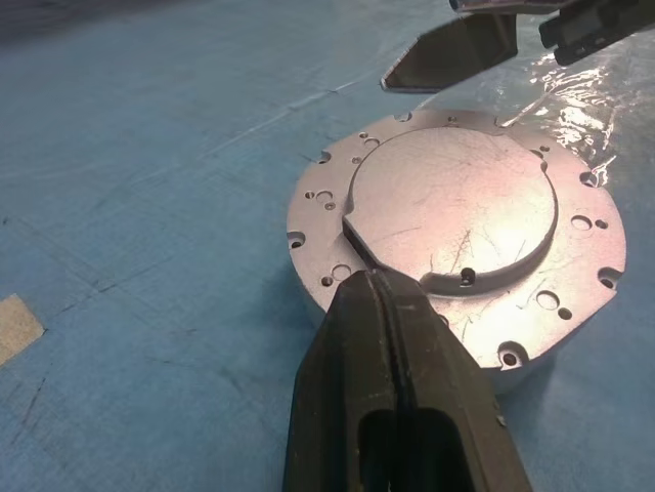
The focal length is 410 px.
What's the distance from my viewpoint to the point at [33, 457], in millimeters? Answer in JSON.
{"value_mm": 106}

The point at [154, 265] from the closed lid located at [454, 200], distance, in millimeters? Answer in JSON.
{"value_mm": 112}

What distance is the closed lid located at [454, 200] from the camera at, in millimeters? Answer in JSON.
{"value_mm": 118}

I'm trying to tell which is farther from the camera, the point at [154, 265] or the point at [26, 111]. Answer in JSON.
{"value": "point at [26, 111]"}

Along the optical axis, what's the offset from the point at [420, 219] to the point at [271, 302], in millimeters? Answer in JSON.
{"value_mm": 27}

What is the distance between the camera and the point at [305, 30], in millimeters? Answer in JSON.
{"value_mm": 358}

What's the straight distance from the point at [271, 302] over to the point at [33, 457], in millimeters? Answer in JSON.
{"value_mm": 78}

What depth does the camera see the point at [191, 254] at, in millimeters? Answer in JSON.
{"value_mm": 158}

